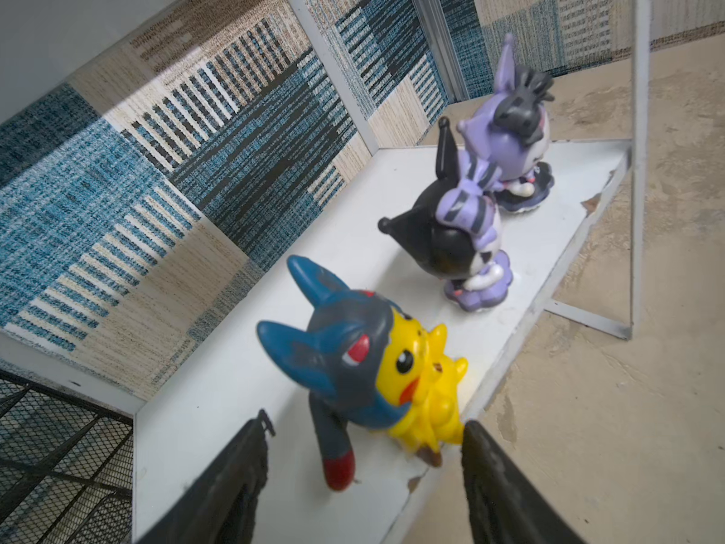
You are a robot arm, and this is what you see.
Please estimate how far the spot at column 352, row 21 lies from the white shelf located at column 229, row 400.
A) 208 millimetres B) 348 millimetres C) 581 millimetres
C) 581 millimetres
What's the distance between the spot at column 699, row 247 and the spot at column 566, row 108?
A) 900 millimetres B) 287 millimetres C) 508 millimetres D) 1593 millimetres
B) 287 millimetres
depth of the spot at column 581, row 32
A) 231 millimetres B) 494 millimetres
B) 494 millimetres
Find the real distance, not the image one, between the spot at column 538, row 95 and the spot at column 196, row 119.
A) 217 millimetres B) 413 millimetres
B) 413 millimetres
The spot at column 538, row 95 further away than the white shelf located at column 229, row 400?
A) No B) Yes
A) No
Is the spot at column 566, row 108 less than 800 millimetres out from the lens?
A) Yes B) No
A) Yes
Which is the closer of the two, the spot at column 12, row 182 or the spot at column 699, row 247?
A) the spot at column 12, row 182 B) the spot at column 699, row 247
B) the spot at column 699, row 247
depth of the spot at column 352, row 21
A) 513 millimetres B) 1045 millimetres
A) 513 millimetres
